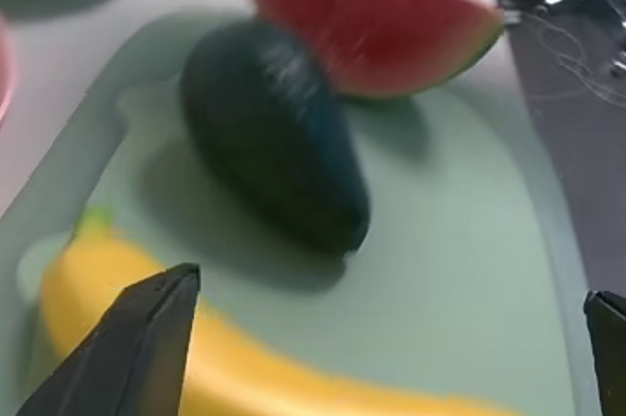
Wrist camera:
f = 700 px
- Would a person carrying the dark green avocado over to the watermelon wedge have to move it toward the right or the left side of the photo?
A) left
B) right
- B
- is the dark green avocado too wide for a gripper opening of 8 cm?
A) No
B) Yes
- A
- The dark green avocado doesn't move. Which direction in the frame, up or down, does the watermelon wedge have to travel to reach it?
A) up
B) down
- B
